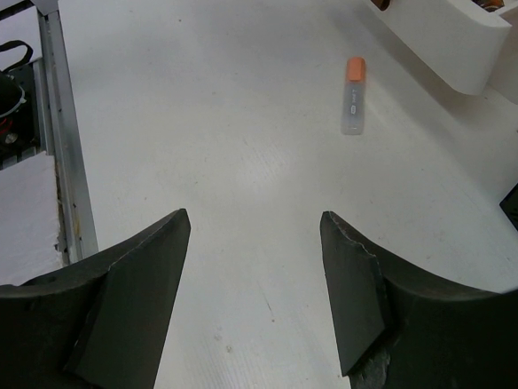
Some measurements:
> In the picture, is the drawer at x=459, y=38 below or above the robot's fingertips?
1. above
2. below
1
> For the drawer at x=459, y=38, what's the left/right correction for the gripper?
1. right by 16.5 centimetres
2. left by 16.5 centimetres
1
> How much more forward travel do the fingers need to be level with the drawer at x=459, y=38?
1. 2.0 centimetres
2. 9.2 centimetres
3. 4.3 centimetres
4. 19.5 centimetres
4
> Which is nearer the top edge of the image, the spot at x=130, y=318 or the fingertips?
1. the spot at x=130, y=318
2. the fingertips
2
